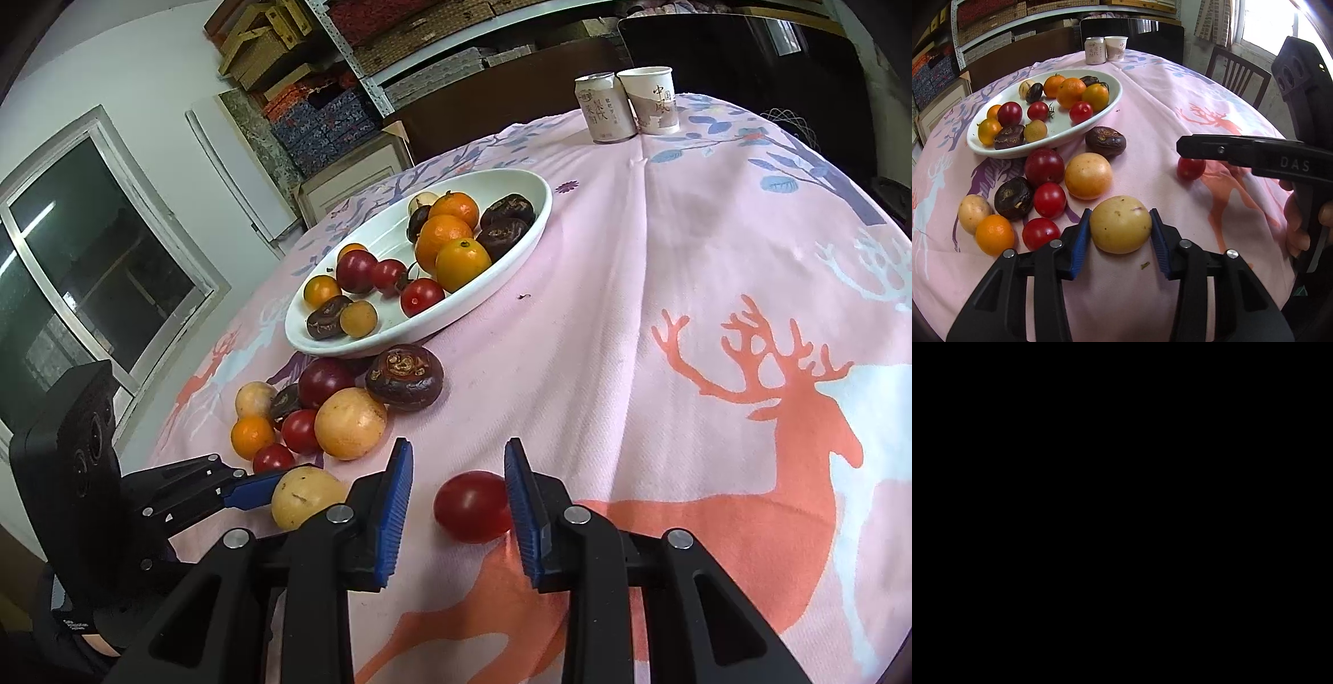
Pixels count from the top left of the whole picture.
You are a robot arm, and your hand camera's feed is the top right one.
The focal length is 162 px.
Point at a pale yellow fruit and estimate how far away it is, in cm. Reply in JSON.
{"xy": [1121, 223], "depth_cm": 9.3}
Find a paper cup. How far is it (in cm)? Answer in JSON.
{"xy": [1116, 47], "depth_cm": 38.5}
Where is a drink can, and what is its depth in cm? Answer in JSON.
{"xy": [1095, 51], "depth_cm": 37.5}
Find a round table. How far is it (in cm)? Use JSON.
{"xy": [1174, 87], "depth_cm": 27.9}
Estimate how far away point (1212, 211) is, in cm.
12.9
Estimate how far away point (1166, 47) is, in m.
1.08
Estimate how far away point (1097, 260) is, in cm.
10.8
